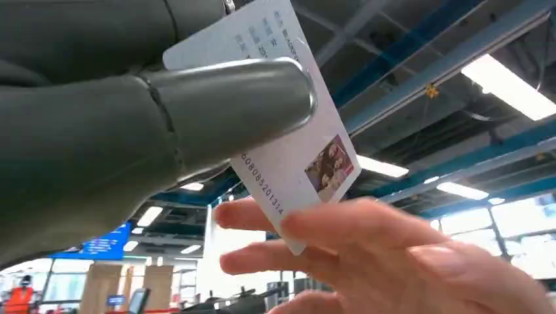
Operator: So is pixel x=446, y=71 further from the camera than 1 m, would you say? Return a boolean.
Robot: True
